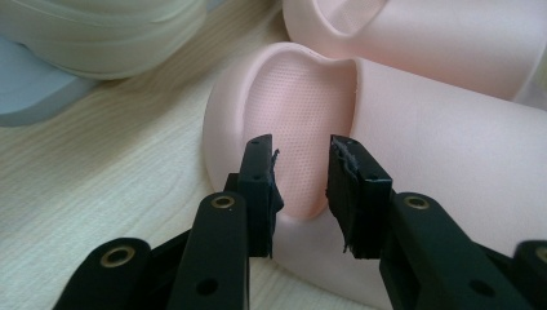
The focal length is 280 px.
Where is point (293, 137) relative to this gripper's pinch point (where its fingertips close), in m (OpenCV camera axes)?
(-0.001, -0.010, 0.020)

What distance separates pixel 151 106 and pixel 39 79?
0.155 ft

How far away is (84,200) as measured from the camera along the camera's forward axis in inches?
4.88

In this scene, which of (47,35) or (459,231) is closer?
(459,231)

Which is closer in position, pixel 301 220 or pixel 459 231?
pixel 459 231

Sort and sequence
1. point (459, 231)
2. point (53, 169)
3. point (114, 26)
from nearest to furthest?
point (459, 231) < point (114, 26) < point (53, 169)

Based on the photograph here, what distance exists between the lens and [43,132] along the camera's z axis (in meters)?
0.128

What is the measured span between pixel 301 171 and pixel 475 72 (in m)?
0.102

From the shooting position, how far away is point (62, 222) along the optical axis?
0.119 m

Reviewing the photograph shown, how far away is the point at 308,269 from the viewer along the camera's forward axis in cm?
13.0

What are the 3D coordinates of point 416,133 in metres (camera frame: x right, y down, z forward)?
(0.059, -0.009, 0.115)

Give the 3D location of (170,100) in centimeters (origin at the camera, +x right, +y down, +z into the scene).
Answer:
(-5.6, -3.0, 15.1)

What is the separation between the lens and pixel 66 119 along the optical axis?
0.435 ft

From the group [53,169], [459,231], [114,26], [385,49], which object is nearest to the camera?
[459,231]

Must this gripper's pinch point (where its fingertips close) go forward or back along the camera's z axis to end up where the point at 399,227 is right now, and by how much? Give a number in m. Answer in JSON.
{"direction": "back", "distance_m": 0.045}

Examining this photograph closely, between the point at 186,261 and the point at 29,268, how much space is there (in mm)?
101

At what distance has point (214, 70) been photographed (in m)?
0.165

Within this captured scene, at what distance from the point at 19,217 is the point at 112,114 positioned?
5.8 centimetres

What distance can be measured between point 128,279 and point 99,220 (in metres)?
0.086

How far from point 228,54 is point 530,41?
153mm

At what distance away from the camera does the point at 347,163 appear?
3.29 inches

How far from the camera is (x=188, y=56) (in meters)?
0.163

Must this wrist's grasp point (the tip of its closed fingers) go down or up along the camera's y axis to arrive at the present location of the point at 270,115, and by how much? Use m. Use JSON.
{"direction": "up", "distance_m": 0.021}

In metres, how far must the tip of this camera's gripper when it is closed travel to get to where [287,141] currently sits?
0.023

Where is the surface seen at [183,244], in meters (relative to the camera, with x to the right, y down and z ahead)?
(-0.023, 0.023, 0.070)

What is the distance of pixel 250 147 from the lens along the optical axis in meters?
0.096

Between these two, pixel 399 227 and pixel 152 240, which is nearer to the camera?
pixel 399 227
